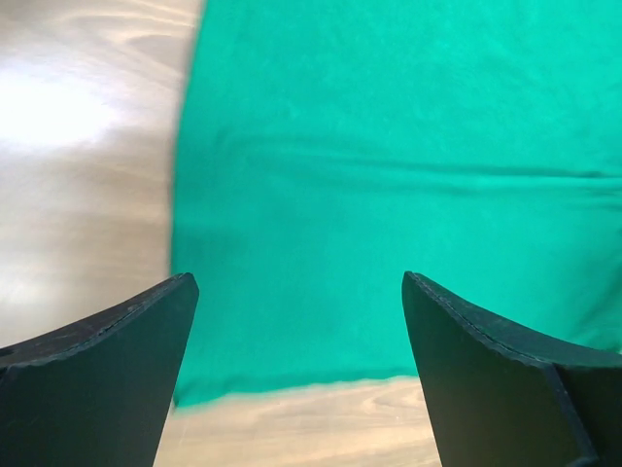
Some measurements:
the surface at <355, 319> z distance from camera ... 27.9 cm
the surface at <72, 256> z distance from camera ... 19.4 cm
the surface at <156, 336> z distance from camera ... 11.4 cm
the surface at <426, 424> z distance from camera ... 34.0 cm
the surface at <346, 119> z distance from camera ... 24.7 cm
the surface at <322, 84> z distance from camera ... 23.5 cm
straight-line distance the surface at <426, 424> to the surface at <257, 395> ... 17.4 cm
